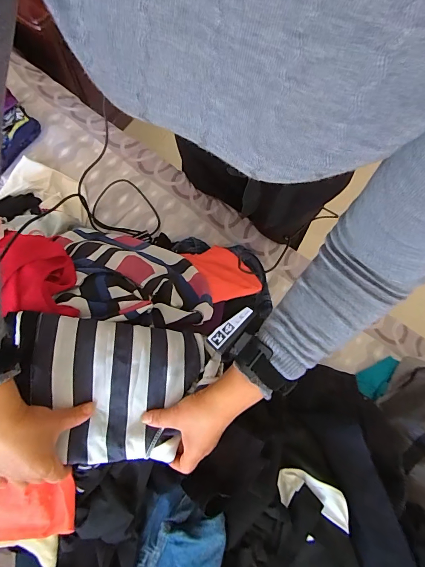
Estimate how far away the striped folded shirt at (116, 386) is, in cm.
43.1
